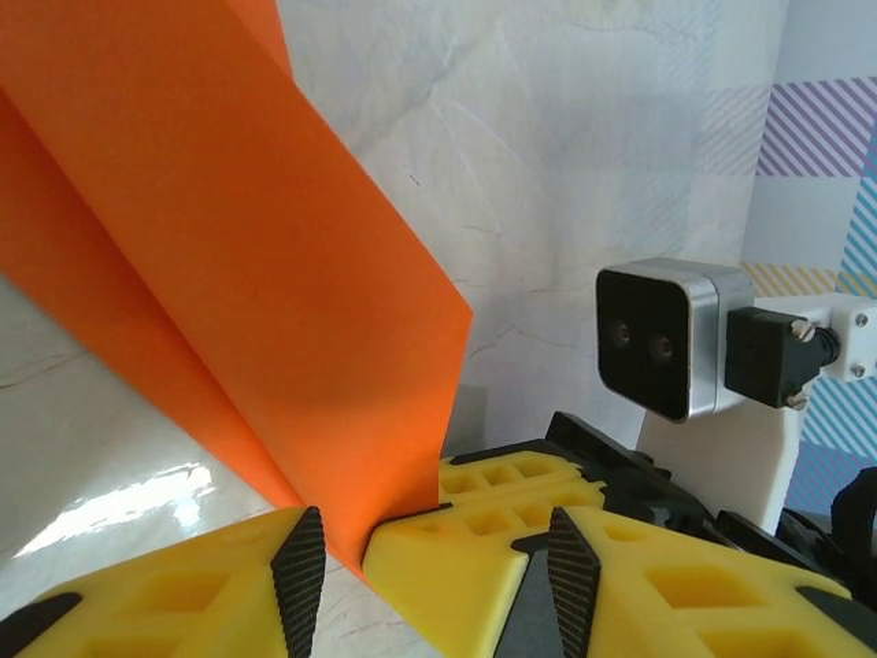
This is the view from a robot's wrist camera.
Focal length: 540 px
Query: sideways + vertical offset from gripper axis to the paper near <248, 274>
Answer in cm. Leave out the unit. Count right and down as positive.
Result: (-3.7, -3.6)
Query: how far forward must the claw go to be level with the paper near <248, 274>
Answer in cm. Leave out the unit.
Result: 3.2
